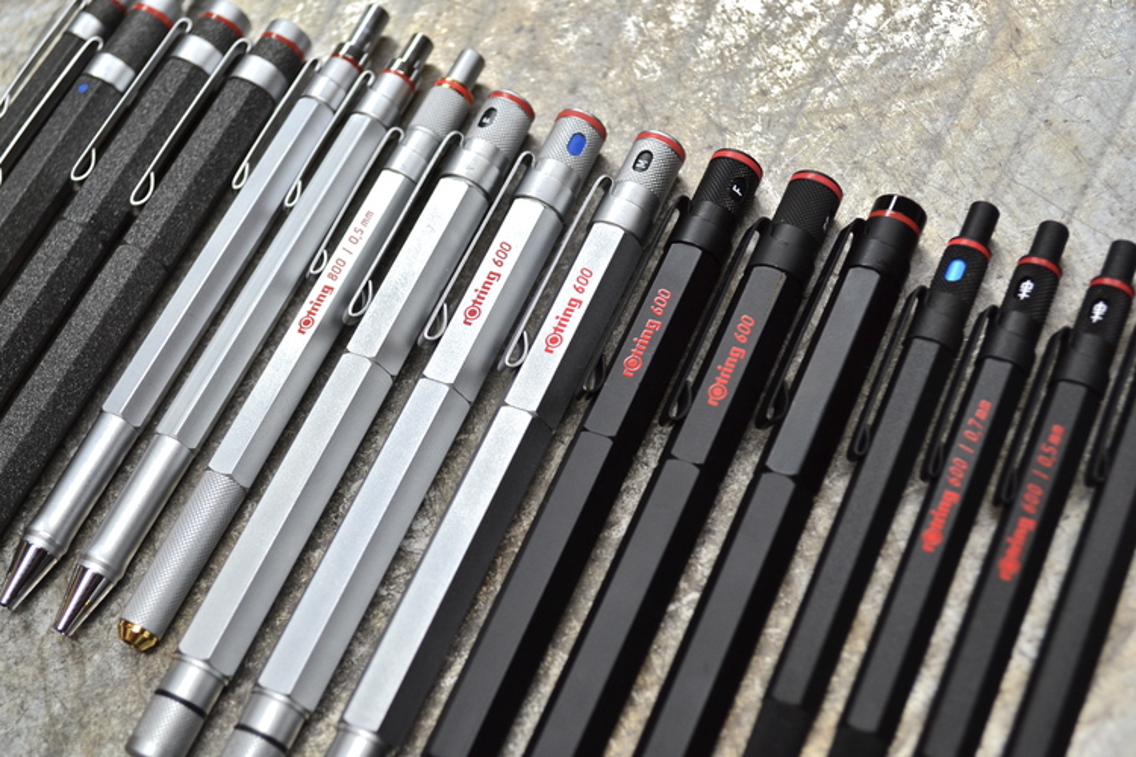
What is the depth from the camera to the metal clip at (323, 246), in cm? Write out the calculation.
Edge pixels: (398, 127), (307, 278)
Real span parallel to the image plane: about 3.3 cm
Apparent span = sqrt((398 - 307)^2 + (278 - 127)^2) = 176 px
Focal length: about 1700 px
Depth = focal length * real span / apparent span = 1700 * 3.3 / 176 = 31.9 cm
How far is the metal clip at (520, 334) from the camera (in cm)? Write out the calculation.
Edge pixels: (604, 174), (506, 369)
Real span parallel to the image plane: about 4.0 cm
Apparent span = sqrt((604 - 506)^2 + (369 - 174)^2) = 218 px
Depth = focal length * real span / apparent span = 1700 * 4.0 / 218 = 31.2 cm
